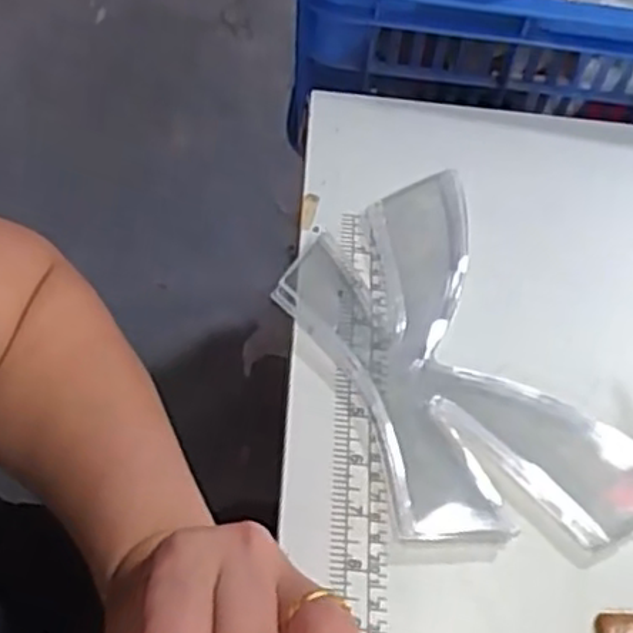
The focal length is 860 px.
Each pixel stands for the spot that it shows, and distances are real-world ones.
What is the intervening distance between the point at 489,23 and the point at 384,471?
29.4 centimetres

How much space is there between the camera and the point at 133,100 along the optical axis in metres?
1.584

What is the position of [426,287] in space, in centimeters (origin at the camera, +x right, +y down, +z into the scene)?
(6.0, -1.6, 46.8)

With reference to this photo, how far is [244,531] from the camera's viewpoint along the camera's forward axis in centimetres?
28.0

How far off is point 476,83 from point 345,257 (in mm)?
204

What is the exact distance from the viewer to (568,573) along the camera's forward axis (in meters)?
0.400

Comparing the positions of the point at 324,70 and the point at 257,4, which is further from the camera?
the point at 257,4

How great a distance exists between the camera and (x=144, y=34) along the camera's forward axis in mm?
1670

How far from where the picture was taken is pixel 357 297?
0.464 meters

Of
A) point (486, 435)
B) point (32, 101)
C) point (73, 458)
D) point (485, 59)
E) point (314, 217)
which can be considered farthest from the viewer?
point (32, 101)

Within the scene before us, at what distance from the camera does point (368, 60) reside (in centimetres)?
58.8

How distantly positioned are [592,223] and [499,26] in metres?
0.139

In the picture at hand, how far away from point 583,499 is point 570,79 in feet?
1.024

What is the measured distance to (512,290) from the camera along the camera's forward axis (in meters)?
0.484

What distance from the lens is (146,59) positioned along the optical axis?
1.632 meters

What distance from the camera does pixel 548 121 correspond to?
1.827 feet

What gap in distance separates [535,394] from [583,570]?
0.292 ft

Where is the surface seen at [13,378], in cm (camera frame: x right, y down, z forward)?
(-13.6, 2.8, 38.4)

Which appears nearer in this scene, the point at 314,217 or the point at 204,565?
the point at 204,565

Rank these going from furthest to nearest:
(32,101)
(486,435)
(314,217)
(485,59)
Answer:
(32,101) > (485,59) > (314,217) > (486,435)

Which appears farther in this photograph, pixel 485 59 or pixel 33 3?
pixel 33 3

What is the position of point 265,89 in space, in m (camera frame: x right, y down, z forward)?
(-0.091, -0.410, 1.538)

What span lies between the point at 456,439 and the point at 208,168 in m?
1.153
